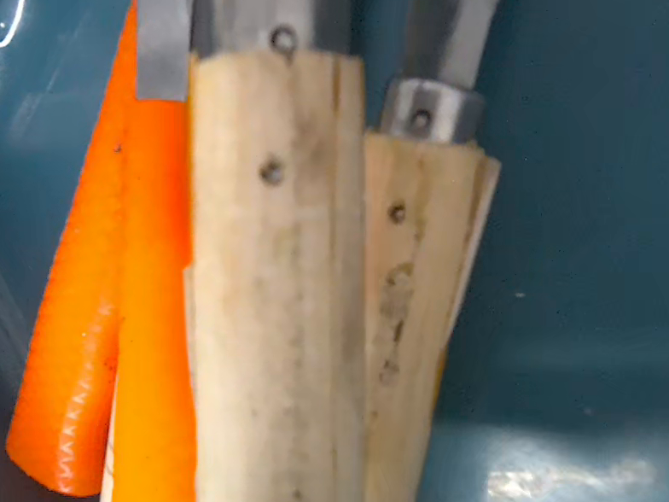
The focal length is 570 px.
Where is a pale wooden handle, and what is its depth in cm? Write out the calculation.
Location: (276, 283)
Endpoints: (197, 413), (363, 412)
Apparent span = √((363 - 197)² + (413 - 412)²) = 166 px
Physical span ≈ 2.1 cm
Distance = focal length × physical span / apparent span = 570 × 2.1 / 166 = 7.2 cm
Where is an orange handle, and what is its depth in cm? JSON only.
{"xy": [66, 396], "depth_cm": 15.2}
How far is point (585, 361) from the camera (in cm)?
10.6
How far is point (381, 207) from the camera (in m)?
0.095
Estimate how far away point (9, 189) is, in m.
0.169
